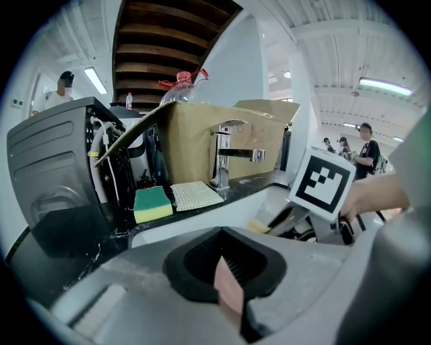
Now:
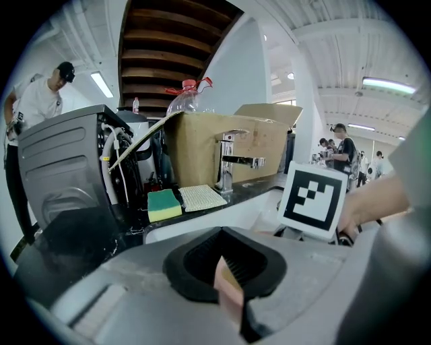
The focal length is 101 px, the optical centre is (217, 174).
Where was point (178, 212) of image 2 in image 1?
[168, 212]
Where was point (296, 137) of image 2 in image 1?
[292, 135]
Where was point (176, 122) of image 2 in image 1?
[168, 113]
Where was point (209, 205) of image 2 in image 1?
[203, 204]
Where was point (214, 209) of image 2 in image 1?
[209, 208]
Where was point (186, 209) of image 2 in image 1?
[178, 209]
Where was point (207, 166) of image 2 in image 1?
[202, 160]
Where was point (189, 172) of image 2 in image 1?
[182, 168]
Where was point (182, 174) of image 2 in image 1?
[175, 170]
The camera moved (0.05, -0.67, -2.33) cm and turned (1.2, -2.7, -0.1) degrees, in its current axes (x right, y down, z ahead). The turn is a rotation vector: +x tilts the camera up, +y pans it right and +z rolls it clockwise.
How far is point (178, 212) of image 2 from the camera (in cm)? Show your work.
In image 1: (168, 212)
Lens distortion: too large to triangulate
Estimated depth: about 18.1 cm
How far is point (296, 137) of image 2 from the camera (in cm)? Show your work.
In image 1: (292, 135)
Lens distortion: too large to triangulate
Estimated depth: about 111.8 cm
